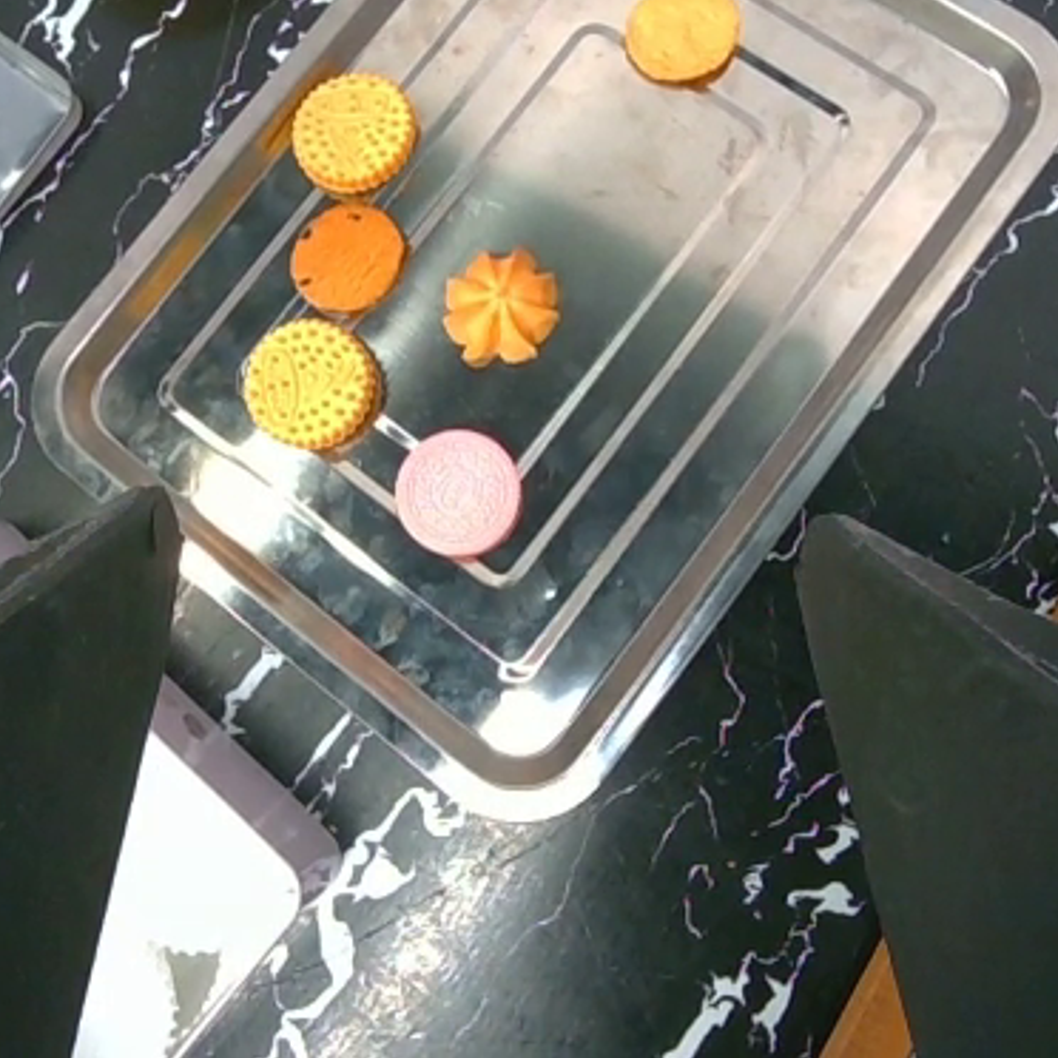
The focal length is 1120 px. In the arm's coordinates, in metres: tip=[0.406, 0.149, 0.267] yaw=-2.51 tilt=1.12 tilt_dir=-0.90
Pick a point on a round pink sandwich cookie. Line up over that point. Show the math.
Round pink sandwich cookie: at (456, 487)
Where the gripper would land: (553, 625)
Gap right in the image ≈ -0.033 m
Gap up in the image ≈ 0.049 m
Image right, in the arm's axes = (cos(yaw), sin(yaw)) = (cos(-2.51), sin(-2.51)) = (-0.807, -0.590)
Image up, in the arm's axes = (-sin(yaw), cos(yaw)) = (0.590, -0.807)
Move = gap right × image right + gap up × image up = -0.033 × (-0.807, -0.590) + 0.049 × (0.590, -0.807) = (0.056, -0.020) m
Target = tip + move = (0.406, 0.149) + (0.056, -0.020) = (0.462, 0.129) m
Length of the move = √(0.056² + (-0.020)²) = 0.059 m
Already lined up (within 0.02 m)? 0.059 ≥ 0.02, so no
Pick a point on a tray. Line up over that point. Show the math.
Tray: at (757, 237)
Where the gripper would land: (553, 625)
Gap right in the image ≈ 0.080 m
Gap up in the image ≈ 0.140 m
Image right, in the arm's axes = (cos(yaw), sin(yaw)) = (cos(-2.51), sin(-2.51)) = (-0.807, -0.590)
Image up, in the arm's axes = (-sin(yaw), cos(yaw)) = (0.590, -0.807)
Move = gap right × image right + gap up × image up = 0.080 × (-0.807, -0.590) + 0.140 × (0.590, -0.807) = (0.018, -0.160) m
Target = tip + move = (0.406, 0.149) + (0.018, -0.160) = (0.424, -0.011) m
Length of the move = √(0.018² + (-0.160)²) = 0.161 m
Already lined up (within 0.02 m)? 0.161 ≥ 0.02, so no
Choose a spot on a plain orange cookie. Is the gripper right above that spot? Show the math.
Plain orange cookie: at (684, 38)
Where the gripper would land: (553, 625)
Gap right in the image ≈ 0.056 m
Gap up in the image ≈ 0.218 m
Image right, in the arm's axes = (cos(yaw), sin(yaw)) = (cos(-2.51), sin(-2.51)) = (-0.807, -0.590)
Image up, in the arm's axes = (-sin(yaw), cos(yaw)) = (0.590, -0.807)
Move = gap right × image right + gap up × image up = 0.056 × (-0.807, -0.590) + 0.218 × (0.590, -0.807) = (0.083, -0.209) m
Target = tip + move = (0.406, 0.149) + (0.083, -0.209) = (0.489, -0.060) m
Length of the move = √(0.083² + (-0.209)²) = 0.225 m
Lined up (within 0.02 m)? 0.225 ≥ 0.02, so no
